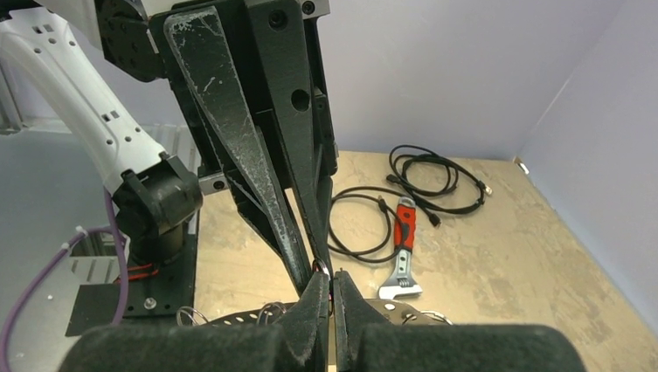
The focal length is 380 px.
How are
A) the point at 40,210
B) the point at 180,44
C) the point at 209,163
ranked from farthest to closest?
the point at 40,210 > the point at 209,163 > the point at 180,44

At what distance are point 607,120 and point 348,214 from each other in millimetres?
539

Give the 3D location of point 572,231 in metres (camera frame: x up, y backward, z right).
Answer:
(-0.093, -0.752, 0.496)

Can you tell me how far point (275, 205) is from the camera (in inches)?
6.15

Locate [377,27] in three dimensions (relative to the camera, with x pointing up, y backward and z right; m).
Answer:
(0.273, -0.660, 0.083)

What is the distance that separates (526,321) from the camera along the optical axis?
1.834 feet

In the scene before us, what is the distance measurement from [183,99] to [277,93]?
0.150 feet

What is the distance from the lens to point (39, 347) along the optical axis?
399 millimetres

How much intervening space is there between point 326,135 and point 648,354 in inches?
26.56

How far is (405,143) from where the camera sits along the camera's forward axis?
84.1cm

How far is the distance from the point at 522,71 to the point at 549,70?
2.44 inches

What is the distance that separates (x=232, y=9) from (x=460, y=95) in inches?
27.98

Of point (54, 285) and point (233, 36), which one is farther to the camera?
point (54, 285)

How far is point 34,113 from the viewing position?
0.647 m

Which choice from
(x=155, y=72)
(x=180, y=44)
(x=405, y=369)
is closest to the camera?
(x=405, y=369)

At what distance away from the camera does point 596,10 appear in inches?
28.02

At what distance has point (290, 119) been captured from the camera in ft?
0.522

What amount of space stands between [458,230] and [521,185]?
26.4 cm

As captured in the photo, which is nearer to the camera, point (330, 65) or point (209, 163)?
point (209, 163)

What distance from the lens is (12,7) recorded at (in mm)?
377

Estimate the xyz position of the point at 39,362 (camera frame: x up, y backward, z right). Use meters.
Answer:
(-0.183, -0.389, -0.300)

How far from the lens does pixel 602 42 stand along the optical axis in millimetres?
740

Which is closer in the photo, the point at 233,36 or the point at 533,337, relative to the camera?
the point at 533,337
